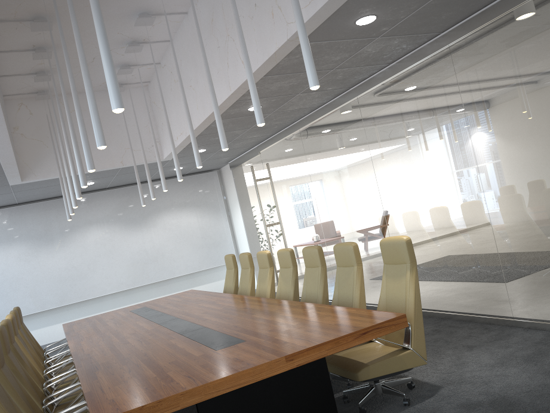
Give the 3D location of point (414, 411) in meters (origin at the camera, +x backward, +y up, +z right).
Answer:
(-4.40, -1.70, 1.16)

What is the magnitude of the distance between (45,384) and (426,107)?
5.48 m

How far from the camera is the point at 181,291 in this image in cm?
1362

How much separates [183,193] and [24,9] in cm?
756

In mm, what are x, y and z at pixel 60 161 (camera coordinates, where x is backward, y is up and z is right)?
(-8568, 732, -3470)

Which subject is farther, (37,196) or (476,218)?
(37,196)

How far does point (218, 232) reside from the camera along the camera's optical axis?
13975mm

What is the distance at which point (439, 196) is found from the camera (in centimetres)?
679

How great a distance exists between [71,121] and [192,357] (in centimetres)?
313

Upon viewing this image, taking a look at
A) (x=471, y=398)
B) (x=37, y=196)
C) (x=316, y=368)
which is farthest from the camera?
(x=37, y=196)

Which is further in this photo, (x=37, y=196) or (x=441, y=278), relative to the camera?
(x=37, y=196)

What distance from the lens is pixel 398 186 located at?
24.7 feet

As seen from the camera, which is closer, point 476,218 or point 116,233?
point 476,218

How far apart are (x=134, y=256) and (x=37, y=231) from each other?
2269 millimetres

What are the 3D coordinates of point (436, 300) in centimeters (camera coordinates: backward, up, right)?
(-725, -129, 222)

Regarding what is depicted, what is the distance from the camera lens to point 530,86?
5310 millimetres

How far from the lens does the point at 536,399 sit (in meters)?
4.10

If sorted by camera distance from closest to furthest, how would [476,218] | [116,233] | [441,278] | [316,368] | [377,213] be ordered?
[316,368], [476,218], [441,278], [377,213], [116,233]

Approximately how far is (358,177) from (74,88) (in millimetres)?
4737

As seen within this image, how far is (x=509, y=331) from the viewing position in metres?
5.97

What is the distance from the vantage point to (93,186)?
1217 cm

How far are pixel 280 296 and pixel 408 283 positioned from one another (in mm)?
2739

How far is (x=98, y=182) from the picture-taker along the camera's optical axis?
1180cm
